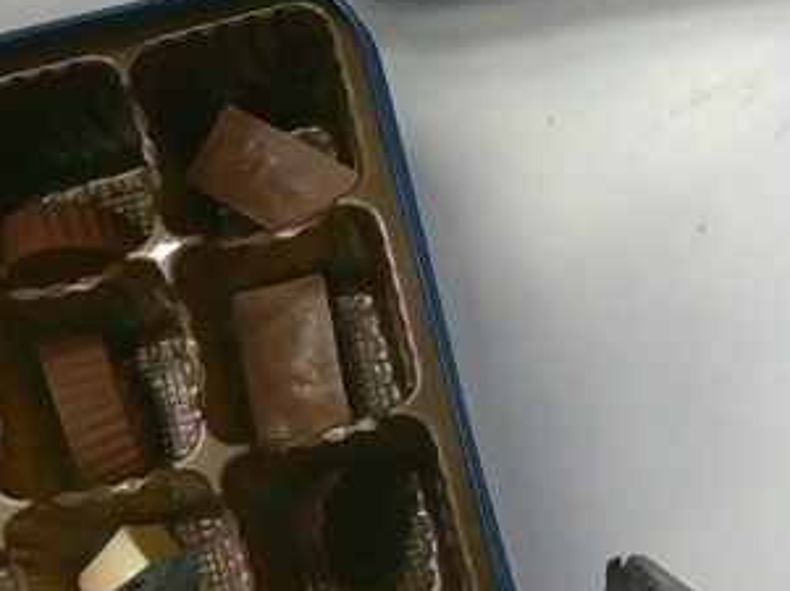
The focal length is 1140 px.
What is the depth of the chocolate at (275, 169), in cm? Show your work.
Physical size ~ 2.0 cm
Edges: (249, 216), (293, 138)
Apparent size = sqrt((293 - 249)**2 + (216 - 138)**2) = 90 px
Depth = focal length * physical size / apparent size = 1140 * 2.0 / 90 = 25.3 cm
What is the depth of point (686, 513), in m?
0.26
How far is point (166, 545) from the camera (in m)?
0.24
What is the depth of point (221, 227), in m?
0.25
